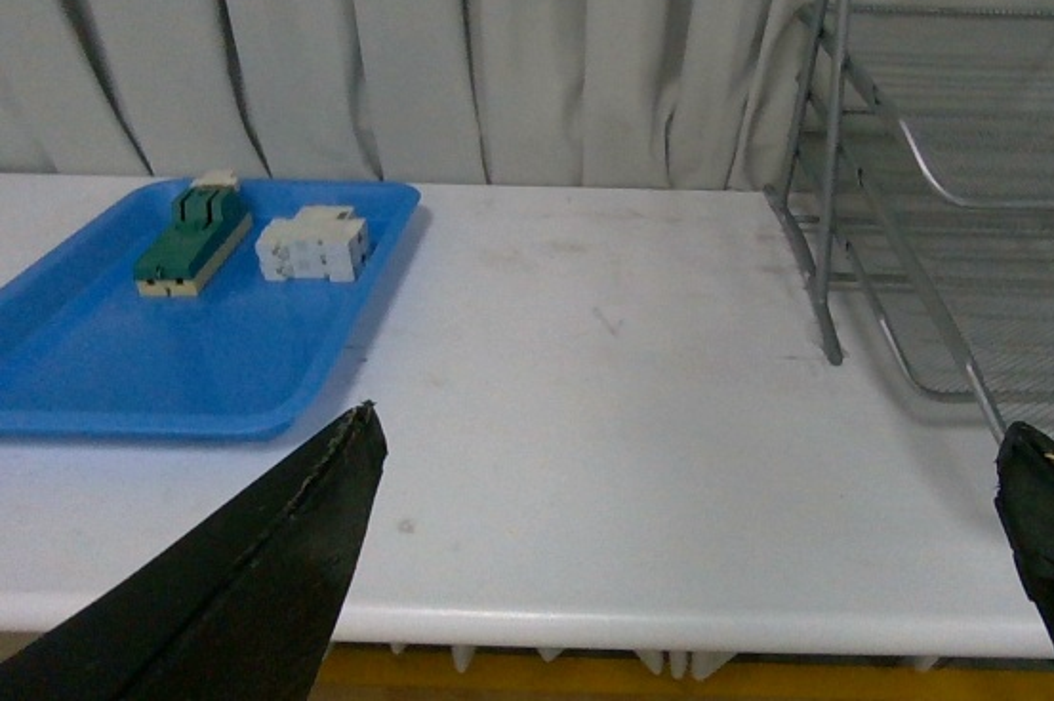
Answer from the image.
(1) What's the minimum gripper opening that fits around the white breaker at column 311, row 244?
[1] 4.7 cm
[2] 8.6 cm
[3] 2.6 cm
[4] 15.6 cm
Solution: 2
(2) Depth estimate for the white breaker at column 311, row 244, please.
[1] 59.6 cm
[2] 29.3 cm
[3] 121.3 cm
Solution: 1
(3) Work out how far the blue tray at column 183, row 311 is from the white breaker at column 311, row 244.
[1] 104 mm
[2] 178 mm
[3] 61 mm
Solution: 1
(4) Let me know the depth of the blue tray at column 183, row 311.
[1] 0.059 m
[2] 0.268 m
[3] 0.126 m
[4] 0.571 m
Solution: 4
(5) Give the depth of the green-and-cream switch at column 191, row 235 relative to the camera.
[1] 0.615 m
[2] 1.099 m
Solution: 1
